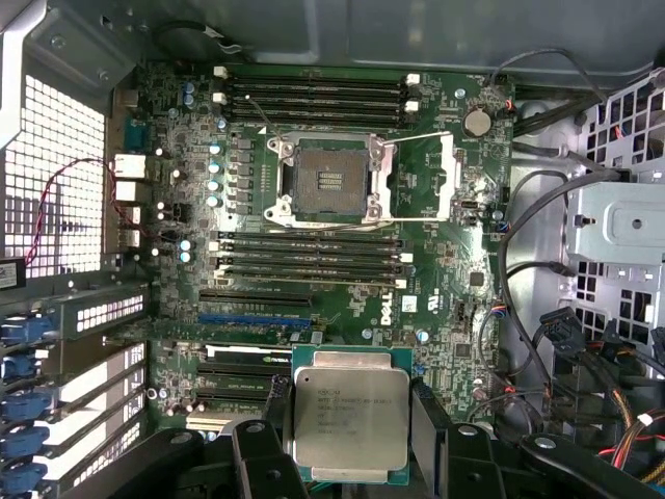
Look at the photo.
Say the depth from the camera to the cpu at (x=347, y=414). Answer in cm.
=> 15.2 centimetres
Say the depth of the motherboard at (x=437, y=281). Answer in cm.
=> 33.2 centimetres
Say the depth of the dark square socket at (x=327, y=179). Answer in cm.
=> 32.8 centimetres
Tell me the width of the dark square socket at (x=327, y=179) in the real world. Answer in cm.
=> 5.8 centimetres
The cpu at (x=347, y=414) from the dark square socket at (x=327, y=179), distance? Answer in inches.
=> 8.4 inches
